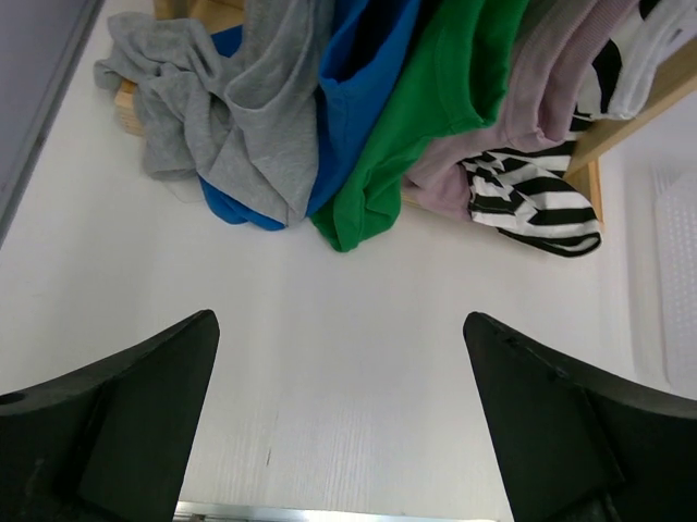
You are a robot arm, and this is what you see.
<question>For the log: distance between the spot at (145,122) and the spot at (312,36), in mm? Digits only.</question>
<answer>200</answer>
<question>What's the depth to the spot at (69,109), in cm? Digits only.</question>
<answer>45.9</answer>
